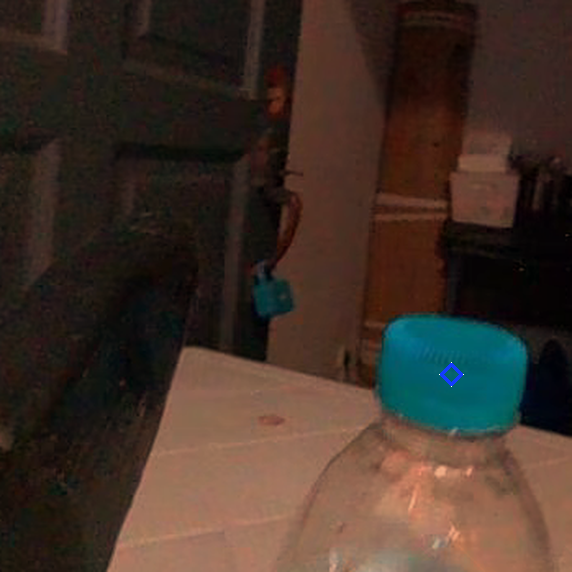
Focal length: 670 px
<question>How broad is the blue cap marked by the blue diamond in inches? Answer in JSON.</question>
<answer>{"value_in": 1.1}</answer>
